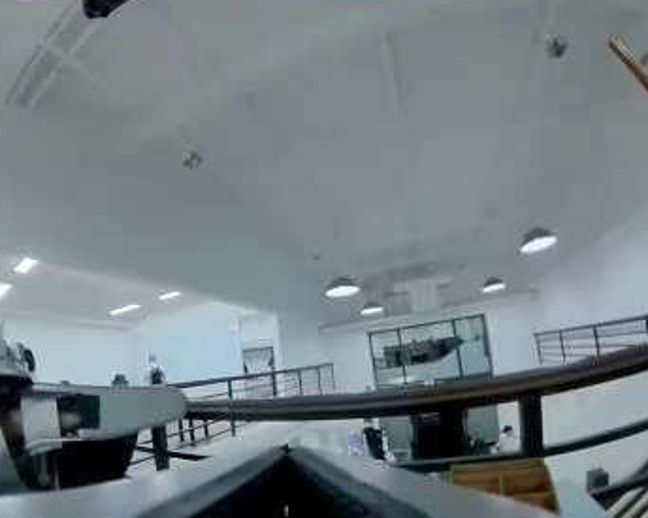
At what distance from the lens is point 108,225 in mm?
2550

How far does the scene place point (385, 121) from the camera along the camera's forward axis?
3.159m

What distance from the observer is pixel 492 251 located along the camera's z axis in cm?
606.3

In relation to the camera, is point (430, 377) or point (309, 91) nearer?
point (309, 91)

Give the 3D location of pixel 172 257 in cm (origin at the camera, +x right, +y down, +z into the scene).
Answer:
(-188.3, -6.6, 326.1)

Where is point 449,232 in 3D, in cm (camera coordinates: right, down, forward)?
(249.3, -56.5, 554.9)

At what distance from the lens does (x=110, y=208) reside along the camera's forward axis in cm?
258.1

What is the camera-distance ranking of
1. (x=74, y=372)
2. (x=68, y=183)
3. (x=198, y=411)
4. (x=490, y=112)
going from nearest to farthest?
(x=198, y=411) < (x=68, y=183) < (x=490, y=112) < (x=74, y=372)

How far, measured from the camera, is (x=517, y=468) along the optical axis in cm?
42.2

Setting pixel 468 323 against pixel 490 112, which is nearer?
pixel 490 112

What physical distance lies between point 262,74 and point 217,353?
16.220 feet

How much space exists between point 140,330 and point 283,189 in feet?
15.703

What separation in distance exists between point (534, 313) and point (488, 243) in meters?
2.032

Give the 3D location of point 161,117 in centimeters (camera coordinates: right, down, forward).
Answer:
(-158.6, -147.9, 250.3)

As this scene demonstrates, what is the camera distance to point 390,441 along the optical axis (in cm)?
649.9

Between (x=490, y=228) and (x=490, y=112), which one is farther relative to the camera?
(x=490, y=228)

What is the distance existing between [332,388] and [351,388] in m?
0.461

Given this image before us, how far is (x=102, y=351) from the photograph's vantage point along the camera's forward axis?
188.41 inches

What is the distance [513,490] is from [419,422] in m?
7.212

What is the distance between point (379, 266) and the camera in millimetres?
6779

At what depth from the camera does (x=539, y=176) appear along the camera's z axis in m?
4.030

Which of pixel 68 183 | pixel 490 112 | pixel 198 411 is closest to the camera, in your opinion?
pixel 198 411

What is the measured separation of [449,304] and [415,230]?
7.366ft
